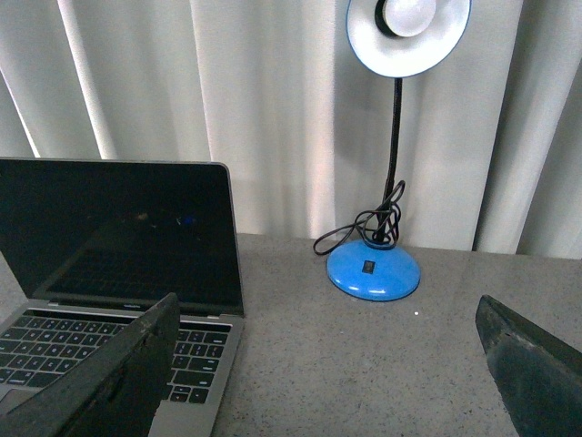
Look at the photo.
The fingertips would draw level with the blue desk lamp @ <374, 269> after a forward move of 33.8 cm.
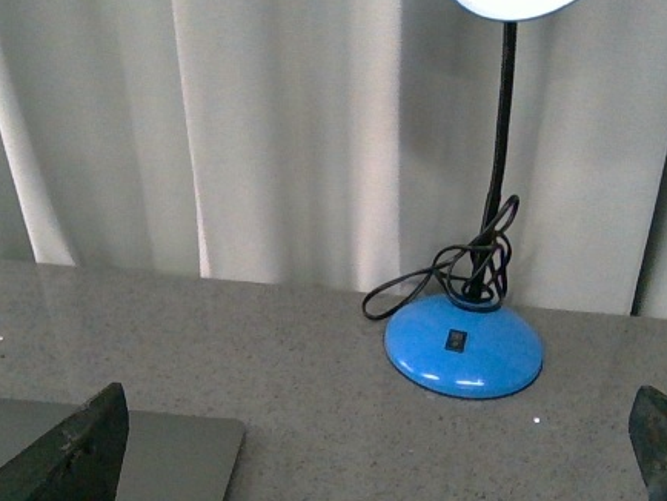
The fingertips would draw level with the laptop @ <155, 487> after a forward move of 20.3 cm.
